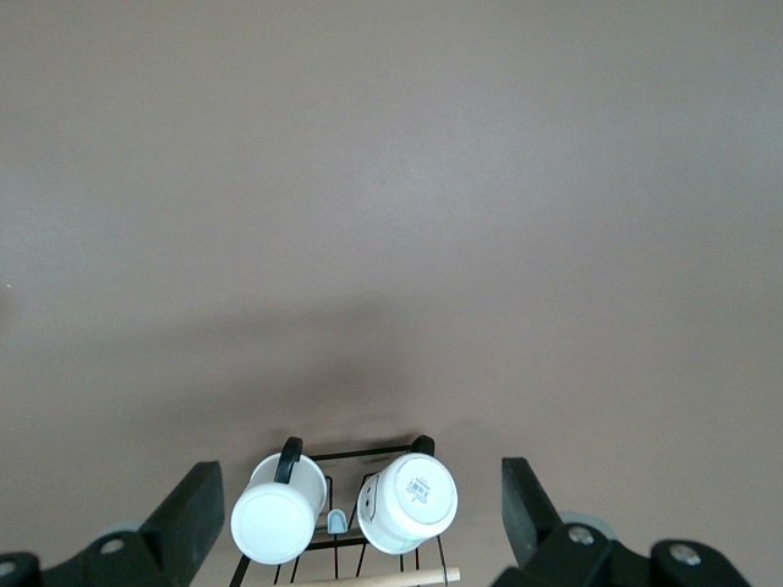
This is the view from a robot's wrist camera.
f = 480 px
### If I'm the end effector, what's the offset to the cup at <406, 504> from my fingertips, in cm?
Travel 2.6 cm to the right, 19.3 cm down and 30.4 cm forward.

